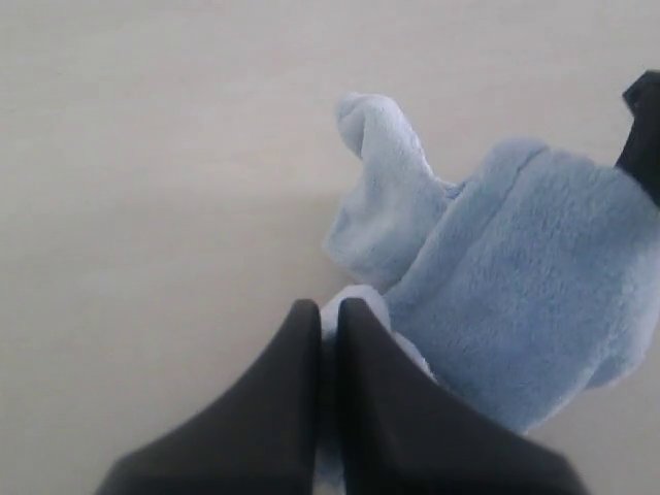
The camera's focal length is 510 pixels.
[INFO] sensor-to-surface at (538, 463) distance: 5.5 centimeters.
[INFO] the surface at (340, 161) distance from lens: 47.7 centimeters.
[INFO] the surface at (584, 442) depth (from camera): 35.4 centimeters.
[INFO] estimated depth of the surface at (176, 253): 44.6 centimeters.
